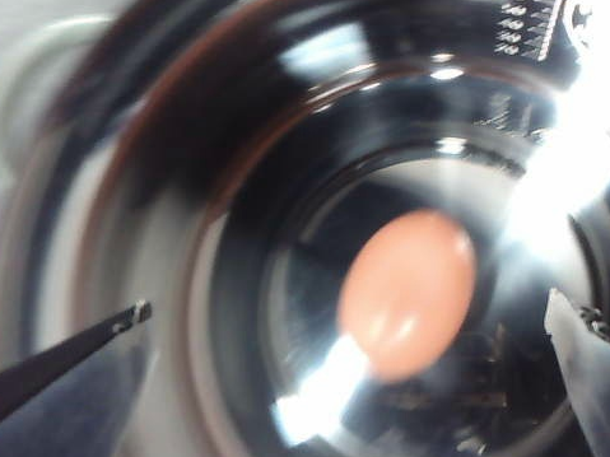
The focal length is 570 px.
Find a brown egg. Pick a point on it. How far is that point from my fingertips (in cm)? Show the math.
Where the fingertips would meet: at (358, 317), depth ≈ 13.4 cm
Brown egg: at (406, 292), depth ≈ 18.8 cm
Forward = object depth − fingertip depth = 18.8 − 13.4 = 5.4 cm
Right of the fingertips ≈ 1.6 cm
Down from the fingertips ≈ 0.2 cm
Distance = √(forward² + right² + down²) = √(5.4² + 1.6² + 0.2²) = 5.6 cm
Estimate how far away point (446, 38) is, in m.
0.222
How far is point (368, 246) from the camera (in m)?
0.202
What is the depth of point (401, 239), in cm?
19.4
